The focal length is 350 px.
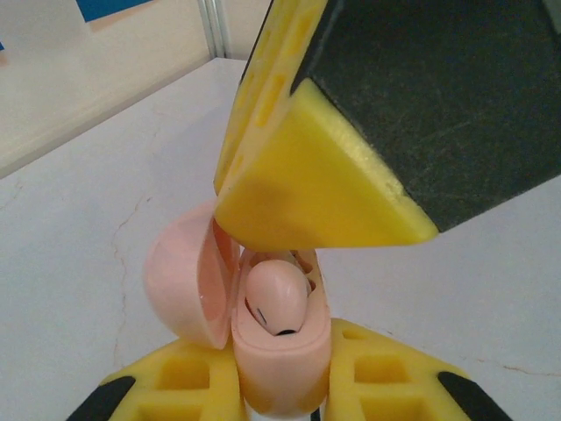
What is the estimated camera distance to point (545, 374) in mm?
212

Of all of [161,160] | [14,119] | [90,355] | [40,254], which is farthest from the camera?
[14,119]

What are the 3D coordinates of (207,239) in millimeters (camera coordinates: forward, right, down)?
(71, -15, 6)

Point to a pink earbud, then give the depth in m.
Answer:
[276,301], 0.065 m

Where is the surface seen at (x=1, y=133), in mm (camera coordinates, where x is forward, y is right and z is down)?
(464, -380, -104)

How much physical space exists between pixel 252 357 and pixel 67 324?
27.7 centimetres

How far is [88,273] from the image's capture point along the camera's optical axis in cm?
31.2

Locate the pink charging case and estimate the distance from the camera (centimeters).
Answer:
[280,373], 6.2 centimeters

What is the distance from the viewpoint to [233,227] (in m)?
0.069

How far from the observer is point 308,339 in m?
0.063

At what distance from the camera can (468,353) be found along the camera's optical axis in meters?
0.226

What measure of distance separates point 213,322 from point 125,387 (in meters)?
0.018

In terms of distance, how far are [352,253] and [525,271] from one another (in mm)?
134

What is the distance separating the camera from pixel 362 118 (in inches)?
1.86

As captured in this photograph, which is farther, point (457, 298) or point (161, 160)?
point (161, 160)

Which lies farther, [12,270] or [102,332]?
[12,270]

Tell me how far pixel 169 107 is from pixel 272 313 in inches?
22.21

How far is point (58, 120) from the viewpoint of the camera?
521 mm

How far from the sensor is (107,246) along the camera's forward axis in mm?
336
